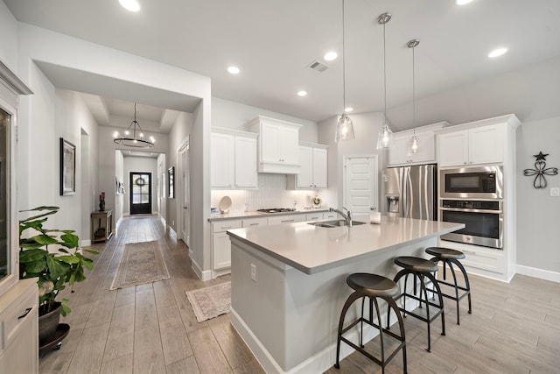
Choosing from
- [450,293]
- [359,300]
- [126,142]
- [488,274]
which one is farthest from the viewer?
[126,142]

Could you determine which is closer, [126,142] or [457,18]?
[457,18]

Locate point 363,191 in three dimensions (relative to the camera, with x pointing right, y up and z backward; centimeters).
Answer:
(186, -10, -493)

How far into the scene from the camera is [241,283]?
6.74 feet

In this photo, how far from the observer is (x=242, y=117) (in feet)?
14.9

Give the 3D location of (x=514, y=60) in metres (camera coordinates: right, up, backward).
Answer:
(3.23, 1.74, -3.06)

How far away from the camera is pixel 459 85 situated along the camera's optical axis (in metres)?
3.73

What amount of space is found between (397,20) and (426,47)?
73 cm

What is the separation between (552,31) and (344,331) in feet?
12.9

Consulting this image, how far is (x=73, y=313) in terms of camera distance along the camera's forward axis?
2.38 m

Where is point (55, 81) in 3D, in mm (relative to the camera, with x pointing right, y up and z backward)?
(-2738, 1292, -2707)

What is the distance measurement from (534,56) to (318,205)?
13.6 ft

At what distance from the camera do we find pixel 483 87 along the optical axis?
3586 millimetres

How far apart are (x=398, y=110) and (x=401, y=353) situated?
4336mm

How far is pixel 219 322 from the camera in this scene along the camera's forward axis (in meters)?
2.25

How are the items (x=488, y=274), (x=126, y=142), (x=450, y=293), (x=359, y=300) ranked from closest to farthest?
(x=359, y=300)
(x=450, y=293)
(x=488, y=274)
(x=126, y=142)

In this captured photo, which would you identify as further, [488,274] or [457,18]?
[488,274]

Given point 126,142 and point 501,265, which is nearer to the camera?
point 501,265

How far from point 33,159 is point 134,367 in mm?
2313

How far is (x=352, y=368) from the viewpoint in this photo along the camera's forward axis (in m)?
1.69

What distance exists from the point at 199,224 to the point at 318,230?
2.06 m

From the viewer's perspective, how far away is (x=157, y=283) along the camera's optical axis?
3178mm

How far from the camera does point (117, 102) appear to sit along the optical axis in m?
5.21
